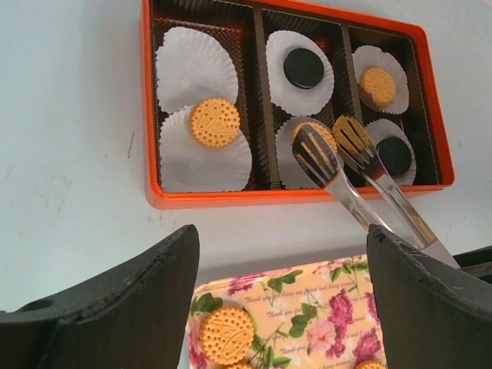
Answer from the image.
If this photo were printed and then turned round through a half circle, which side would the orange box at pixel (362,29) be on, left or right?
left
If the orange box at pixel (362,29) were dragged vertically to the bottom of the photo, would the bottom-left quarter contain it?
no
